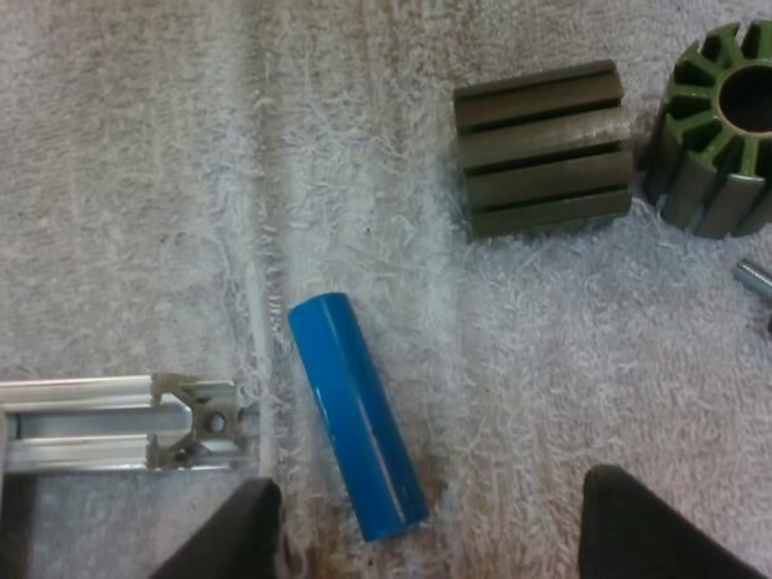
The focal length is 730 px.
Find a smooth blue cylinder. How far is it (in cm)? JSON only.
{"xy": [355, 416], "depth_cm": 18.9}
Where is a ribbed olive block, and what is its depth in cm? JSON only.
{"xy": [543, 147], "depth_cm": 17.6}
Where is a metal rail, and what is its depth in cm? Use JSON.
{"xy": [121, 423], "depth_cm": 19.2}
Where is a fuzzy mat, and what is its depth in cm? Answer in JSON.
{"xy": [145, 181], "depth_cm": 23.3}
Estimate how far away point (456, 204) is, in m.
0.21
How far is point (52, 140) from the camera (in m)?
0.24
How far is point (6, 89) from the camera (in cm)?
25.2
